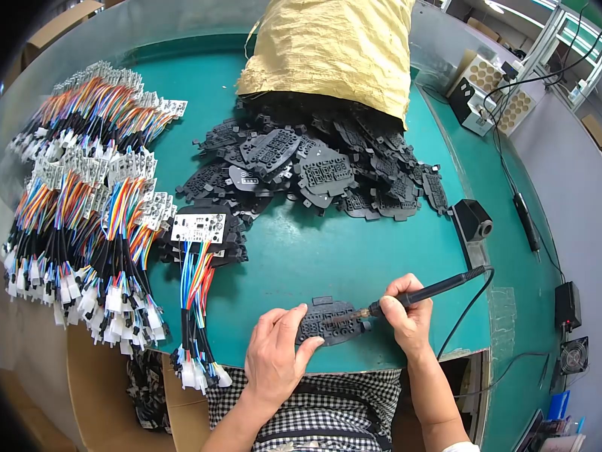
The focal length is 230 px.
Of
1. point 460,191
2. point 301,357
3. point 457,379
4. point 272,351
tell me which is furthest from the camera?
point 457,379

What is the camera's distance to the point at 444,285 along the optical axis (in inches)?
8.49

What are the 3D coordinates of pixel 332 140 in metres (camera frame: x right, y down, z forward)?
(0.055, -0.158, 0.404)

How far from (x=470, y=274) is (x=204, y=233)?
31.2cm

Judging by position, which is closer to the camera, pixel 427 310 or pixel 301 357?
pixel 427 310

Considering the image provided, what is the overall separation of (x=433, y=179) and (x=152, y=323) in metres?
0.584

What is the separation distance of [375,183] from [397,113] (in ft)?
0.518

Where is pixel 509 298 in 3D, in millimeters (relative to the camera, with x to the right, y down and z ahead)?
(494, 171, 360)

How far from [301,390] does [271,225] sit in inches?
12.48

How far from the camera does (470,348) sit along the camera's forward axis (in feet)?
0.997

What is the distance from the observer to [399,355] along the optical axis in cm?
28.7

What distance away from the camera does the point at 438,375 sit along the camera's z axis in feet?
0.783

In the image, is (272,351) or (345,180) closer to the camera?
(272,351)

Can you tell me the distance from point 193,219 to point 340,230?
0.225 metres

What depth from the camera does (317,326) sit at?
0.298m

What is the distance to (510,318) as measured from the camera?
338 millimetres

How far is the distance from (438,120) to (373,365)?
2.421ft

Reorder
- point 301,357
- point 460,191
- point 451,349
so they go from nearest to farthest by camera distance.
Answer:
point 301,357
point 451,349
point 460,191

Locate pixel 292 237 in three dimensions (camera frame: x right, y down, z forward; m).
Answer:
(-0.013, 0.017, 0.356)

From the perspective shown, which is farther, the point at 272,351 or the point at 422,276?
the point at 422,276

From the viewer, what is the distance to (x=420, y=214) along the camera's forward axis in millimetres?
411

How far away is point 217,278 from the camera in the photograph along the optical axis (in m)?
0.314

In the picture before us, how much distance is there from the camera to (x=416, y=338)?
0.231m
